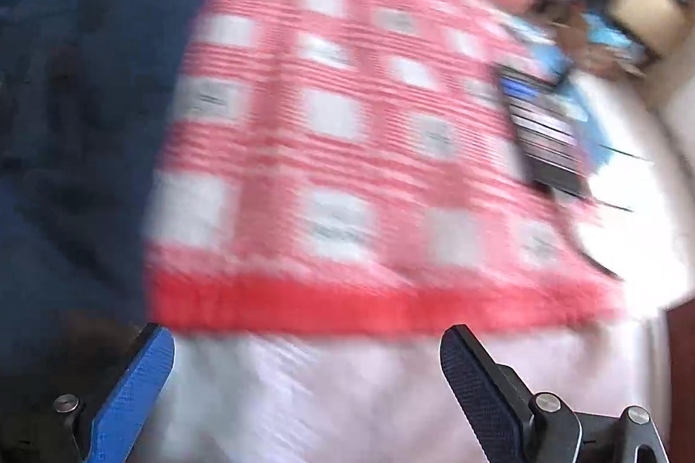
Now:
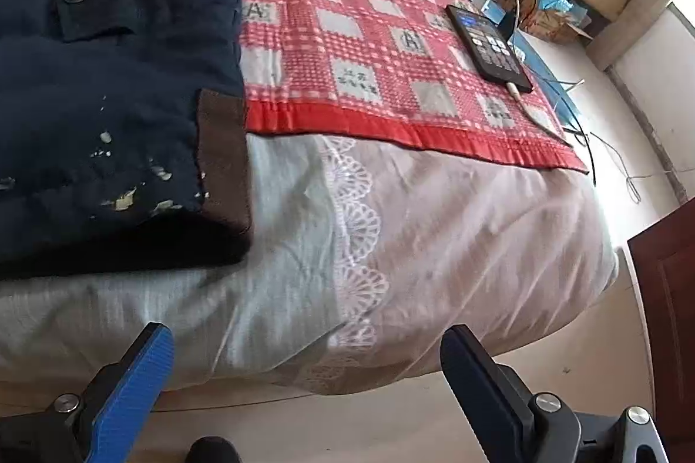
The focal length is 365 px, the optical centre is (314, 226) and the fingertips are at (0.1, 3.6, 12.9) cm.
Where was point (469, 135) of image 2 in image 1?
[490, 296]
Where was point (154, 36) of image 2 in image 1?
[51, 179]
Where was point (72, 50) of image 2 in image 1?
out of view
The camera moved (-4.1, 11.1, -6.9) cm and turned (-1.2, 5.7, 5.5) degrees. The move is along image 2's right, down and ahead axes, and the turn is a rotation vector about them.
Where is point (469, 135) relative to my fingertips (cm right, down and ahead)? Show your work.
In image 1: (490, 296)
Lens distortion: too large to triangulate
Depth ≈ 28.8 cm
Right of the camera ≈ 13.4 cm
Down from the camera ≈ -7.9 cm
From the fingertips = (right, down, depth) - fingertips = (13.4, -7.9, 28.8) - (0.1, 3.6, 12.9) = (13.3, -11.5, 15.9) cm
Would closing now pinch that exact spot? no
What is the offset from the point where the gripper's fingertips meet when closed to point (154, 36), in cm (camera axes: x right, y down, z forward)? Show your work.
In image 1: (51, 179)
Lens distortion: too large to triangulate
Depth ≈ 19.7 cm
Right of the camera ≈ -10.4 cm
Down from the camera ≈ -12.4 cm
From the fingertips = (right, down, depth) - fingertips = (-10.4, -12.4, 19.7) - (0.1, 3.6, 12.9) = (-10.5, -16.0, 6.8) cm
Would closing now pinch that exact spot? no
